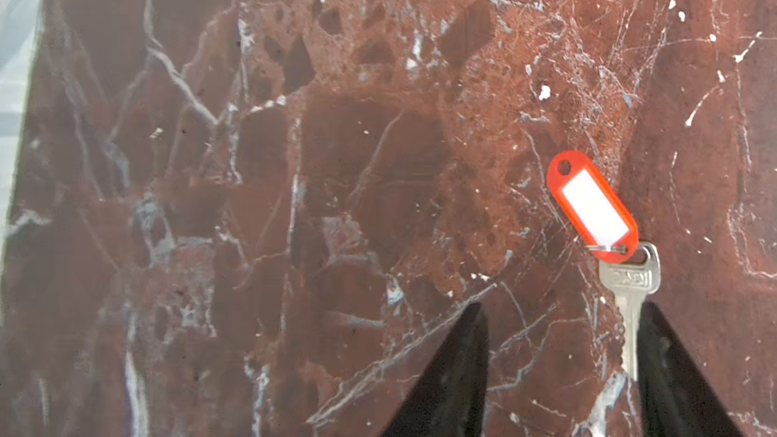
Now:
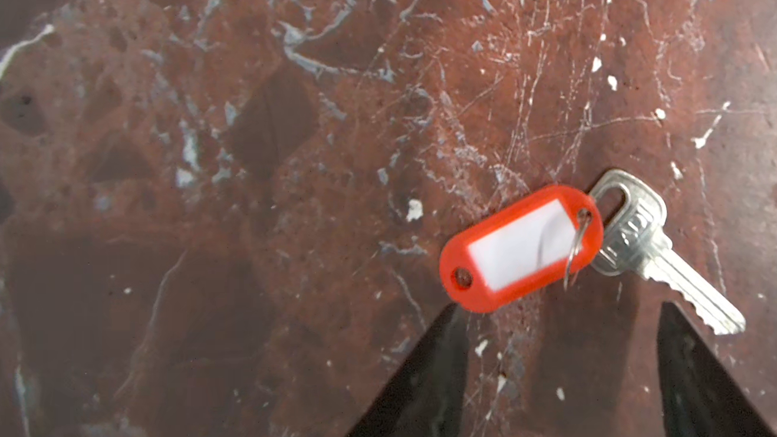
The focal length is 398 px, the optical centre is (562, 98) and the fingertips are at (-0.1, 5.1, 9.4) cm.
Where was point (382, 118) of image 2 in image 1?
[533, 33]
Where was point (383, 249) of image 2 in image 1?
[522, 117]
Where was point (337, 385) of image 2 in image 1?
[480, 206]
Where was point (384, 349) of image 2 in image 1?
[513, 184]
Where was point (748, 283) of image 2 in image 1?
[767, 160]
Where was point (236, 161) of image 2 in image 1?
[442, 56]
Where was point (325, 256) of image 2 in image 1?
[485, 119]
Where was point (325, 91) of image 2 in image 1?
[501, 15]
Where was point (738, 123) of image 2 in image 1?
[767, 46]
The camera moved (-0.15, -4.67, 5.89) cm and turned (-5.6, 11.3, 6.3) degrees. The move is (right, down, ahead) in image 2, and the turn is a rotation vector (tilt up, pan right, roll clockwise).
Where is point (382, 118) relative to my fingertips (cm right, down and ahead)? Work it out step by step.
Match in image 1: (533, 33)
Lens distortion: small
With the camera's turn undone = (533, 33) rotated by (5.6, -11.3, -6.3) degrees = (441, -3)
Shift in y = -3 - 118 = -121 px
Pixels from centre = -3 - 98 = -101 px
Depth = (focal length * move down - pixels from centre * move ahead) / shift = (398 * (-4.67) - (-101) * 5.89) / (-121) = (-1858.66 - (-594.89)) / (-121) = -1263.77 / (-121) = 10.4 cm
Right of the camera = (x - centre x) * depth / focal length = (382 - 562) * 10.4 / 398 = -4.7 cm
Down from the camera = (y - centre y) * depth / focal length = (118 - 98) * 10.4 / 398 = 0.5 cm
From the fingertips = (right, down, depth) - fingertips = (-4.7, 0.5, 10.4) - (-0.1, 5.1, 9.4) = (-4.6, -4.6, 1.0) cm
Would closing now pinch that exact spot? no
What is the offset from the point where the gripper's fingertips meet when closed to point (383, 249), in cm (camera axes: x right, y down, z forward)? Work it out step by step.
Match in image 1: (522, 117)
Lens distortion: small
With the camera's turn undone = (522, 117) rotated by (5.6, -11.3, -6.3) degrees = (440, 87)
Shift in y = 87 - 249 = -162 px
Pixels from centre = 87 - 98 = -11 px
Depth = (focal length * move down - pixels from centre * move ahead) / shift = (398 * (-4.67) - (-11) * 5.89) / (-162) = (-1858.66 - (-64.79)) / (-162) = -1793.87 / (-162) = 11.1 cm
Right of the camera ≈ -5.0 cm
Down from the camera ≈ 4.0 cm
From the fingertips = (right, down, depth) - fingertips = (-5.0, 4.0, 11.1) - (-0.1, 5.1, 9.4) = (-4.9, -1.1, 1.7) cm
Would closing now pinch that exact spot? no
